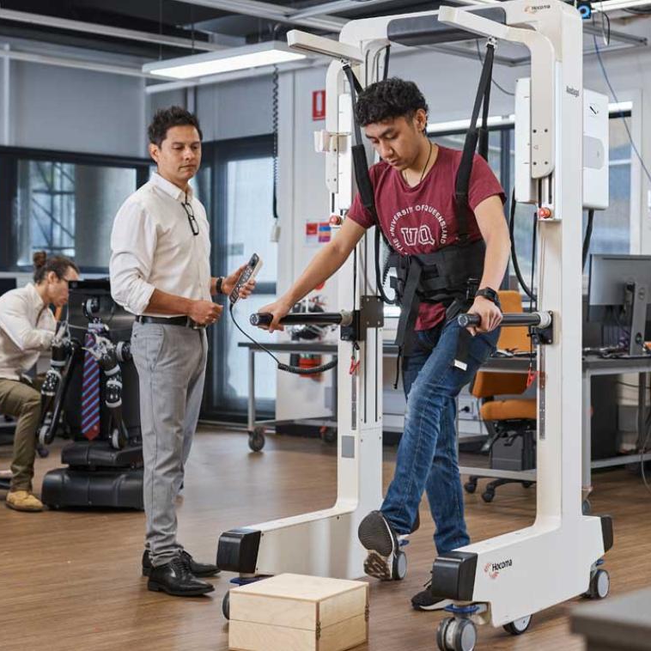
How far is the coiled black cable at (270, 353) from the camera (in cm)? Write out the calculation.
Opposite edges: (227, 307), (334, 367)
Physical size ≈ 43.2 cm
Size in the image = √((334 - 227)² + (367 - 307)²) = 123 px
Focal length ≈ 1220 px
Distance from the camera = focal length × physical size / size in the image = 1220 × 43.2 / 123 = 428.5 cm
